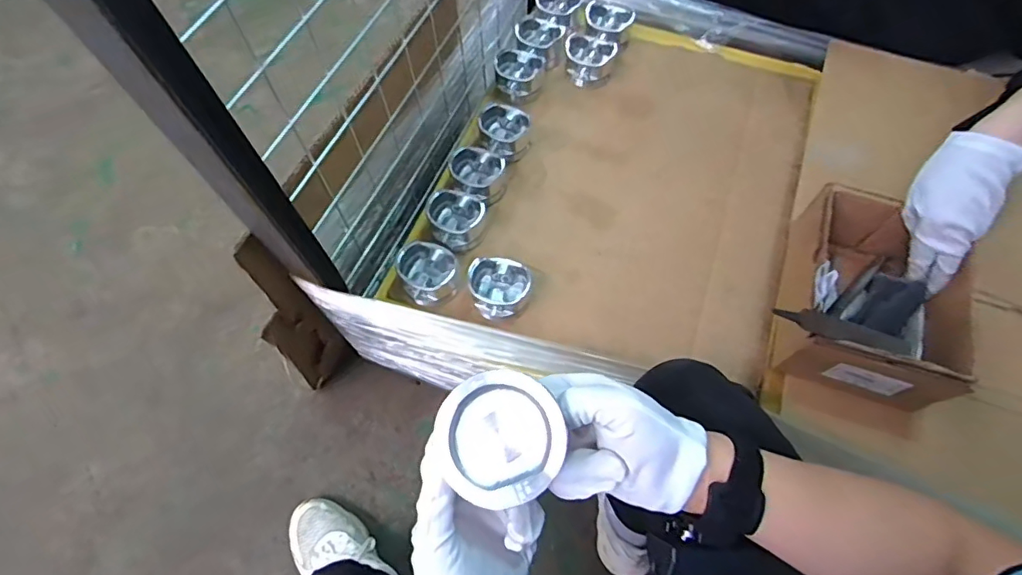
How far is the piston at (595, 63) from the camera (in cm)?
85.8
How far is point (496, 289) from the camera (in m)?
0.655
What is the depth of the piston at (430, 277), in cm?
68.9
